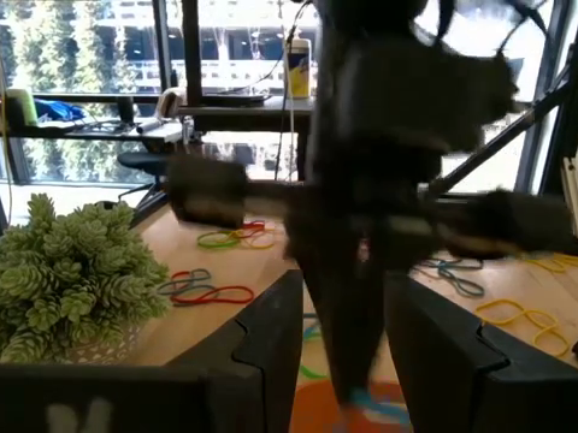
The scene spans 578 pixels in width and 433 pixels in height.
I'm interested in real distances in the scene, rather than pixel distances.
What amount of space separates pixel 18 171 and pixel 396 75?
4.195 metres

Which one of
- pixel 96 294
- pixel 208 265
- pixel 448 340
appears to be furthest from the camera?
pixel 208 265

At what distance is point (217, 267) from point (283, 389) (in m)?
0.457

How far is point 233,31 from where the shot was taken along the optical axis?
8.563ft

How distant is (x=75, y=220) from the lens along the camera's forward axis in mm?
291

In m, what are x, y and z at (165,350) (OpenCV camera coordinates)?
(-0.114, 0.124, 0.362)

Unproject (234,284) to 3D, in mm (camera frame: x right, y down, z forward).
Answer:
(-67, 83, 479)

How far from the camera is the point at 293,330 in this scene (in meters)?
0.081

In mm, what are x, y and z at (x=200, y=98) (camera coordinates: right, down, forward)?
(-257, -345, 1142)

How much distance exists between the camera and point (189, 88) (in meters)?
1.127

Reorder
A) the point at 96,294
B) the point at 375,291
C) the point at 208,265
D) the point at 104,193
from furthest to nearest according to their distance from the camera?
1. the point at 104,193
2. the point at 208,265
3. the point at 96,294
4. the point at 375,291

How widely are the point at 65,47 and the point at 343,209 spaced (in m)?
3.377

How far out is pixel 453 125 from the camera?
0.137 meters

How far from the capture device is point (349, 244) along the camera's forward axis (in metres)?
0.171

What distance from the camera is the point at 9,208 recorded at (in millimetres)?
2668

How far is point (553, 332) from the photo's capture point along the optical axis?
38.9cm

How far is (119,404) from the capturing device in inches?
1.42

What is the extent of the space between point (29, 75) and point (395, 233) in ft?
11.747

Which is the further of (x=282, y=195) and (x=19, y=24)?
(x=19, y=24)

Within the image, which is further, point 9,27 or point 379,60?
point 9,27

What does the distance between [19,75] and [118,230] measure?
134.18 inches

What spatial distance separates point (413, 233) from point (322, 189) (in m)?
0.045

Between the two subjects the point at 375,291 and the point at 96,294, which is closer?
the point at 375,291
